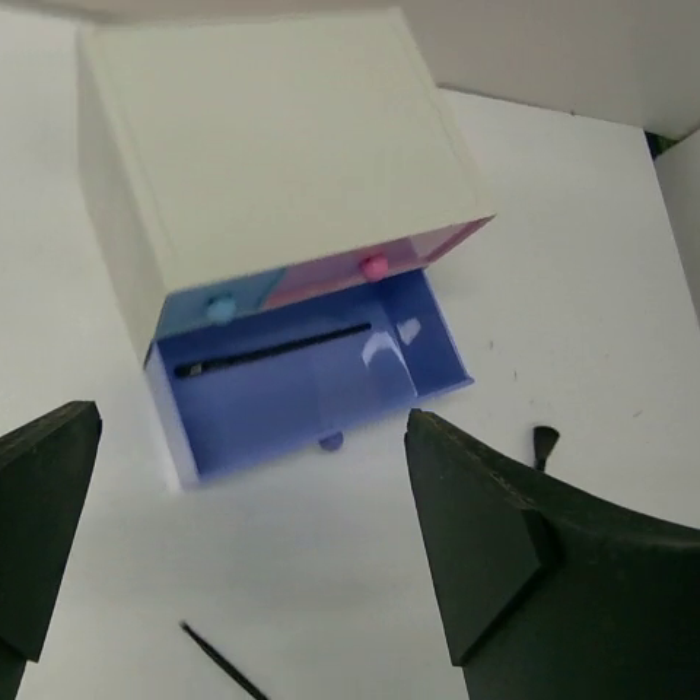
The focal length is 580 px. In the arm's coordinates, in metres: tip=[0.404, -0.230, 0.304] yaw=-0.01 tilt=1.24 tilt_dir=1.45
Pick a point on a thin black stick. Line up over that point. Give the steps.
Thin black stick: at (204, 645)
Going straight down, the gripper lands at: (135, 505)
Gap right in the picture: about 0.055 m
Gap up in the picture: about -0.092 m
Picture right, in the arm's axes = (cos(yaw), sin(yaw)) = (cos(-0.01), sin(-0.01)) = (1.000, -0.010)
Picture up, in the arm's axes = (-sin(yaw), cos(yaw)) = (0.010, 1.000)
Move = gap right * picture right + gap up * picture up = 0.055 * (1.000, -0.010) + (-0.092) * (0.010, 1.000) = (0.054, -0.093) m
New position = tip + move = (0.404, -0.230) + (0.054, -0.093) = (0.458, -0.323) m
Length of the move = sqrt(0.054^2 + (-0.093)^2) = 0.108 m
Lined up before the move (within 0.02 m)? 0.108 >= 0.02, so no
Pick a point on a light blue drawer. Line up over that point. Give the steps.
Light blue drawer: at (210, 305)
Going straight down, the gripper lands at: (135, 505)
Gap right in the picture: about 0.022 m
Gap up in the picture: about 0.105 m
Picture right, in the arm's axes = (cos(yaw), sin(yaw)) = (cos(-0.01), sin(-0.01)) = (1.000, -0.010)
Picture up, in the arm's axes = (-sin(yaw), cos(yaw)) = (0.010, 1.000)
Move = gap right * picture right + gap up * picture up = 0.022 * (1.000, -0.010) + 0.105 * (0.010, 1.000) = (0.023, 0.105) m
New position = tip + move = (0.404, -0.230) + (0.023, 0.105) = (0.427, -0.125) m
Length of the move = sqrt(0.023^2 + 0.105^2) = 0.107 m
Lined up before the move (within 0.02 m)? 0.107 >= 0.02, so no
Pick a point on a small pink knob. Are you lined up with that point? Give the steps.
Small pink knob: at (374, 269)
Going straight down, the gripper lands at: (135, 505)
Gap right in the picture: about 0.129 m
Gap up in the picture: about 0.145 m
Picture right, in the arm's axes = (cos(yaw), sin(yaw)) = (cos(-0.01), sin(-0.01)) = (1.000, -0.010)
Picture up, in the arm's axes = (-sin(yaw), cos(yaw)) = (0.010, 1.000)
Move = gap right * picture right + gap up * picture up = 0.129 * (1.000, -0.010) + 0.145 * (0.010, 1.000) = (0.130, 0.144) m
New position = tip + move = (0.404, -0.230) + (0.130, 0.144) = (0.534, -0.086) m
Length of the move = sqrt(0.130^2 + 0.144^2) = 0.194 m
Lined up (within 0.02 m)? 0.194 >= 0.02, so no
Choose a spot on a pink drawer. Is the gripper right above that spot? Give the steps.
Pink drawer: at (324, 276)
Going straight down, the gripper lands at: (135, 505)
Gap right in the picture: about 0.096 m
Gap up in the picture: about 0.138 m
Picture right, in the arm's axes = (cos(yaw), sin(yaw)) = (cos(-0.01), sin(-0.01)) = (1.000, -0.010)
Picture up, in the arm's axes = (-sin(yaw), cos(yaw)) = (0.010, 1.000)
Move = gap right * picture right + gap up * picture up = 0.096 * (1.000, -0.010) + 0.138 * (0.010, 1.000) = (0.097, 0.137) m
New position = tip + move = (0.404, -0.230) + (0.097, 0.137) = (0.501, -0.093) m
Length of the move = sqrt(0.097^2 + 0.137^2) = 0.168 m
Lined up (within 0.02 m)? 0.168 >= 0.02, so no
